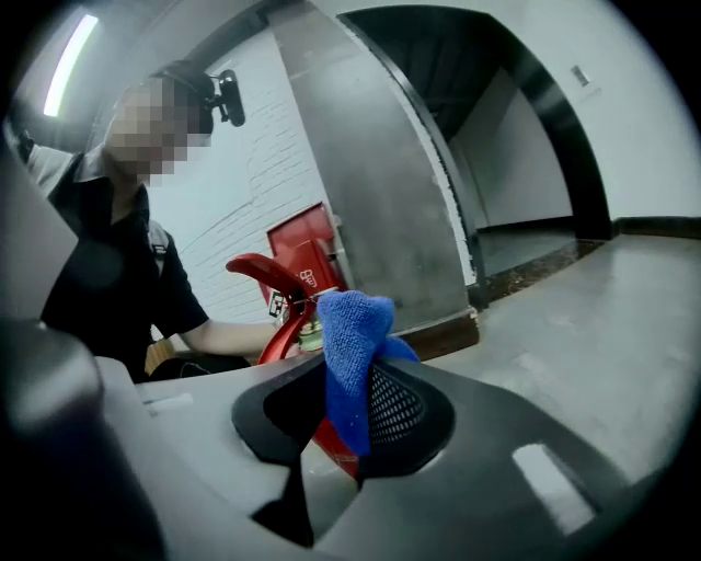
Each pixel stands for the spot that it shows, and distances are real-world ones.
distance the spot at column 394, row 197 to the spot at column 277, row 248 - 649 mm
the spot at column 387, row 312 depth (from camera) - 97 mm
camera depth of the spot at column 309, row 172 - 772 mm
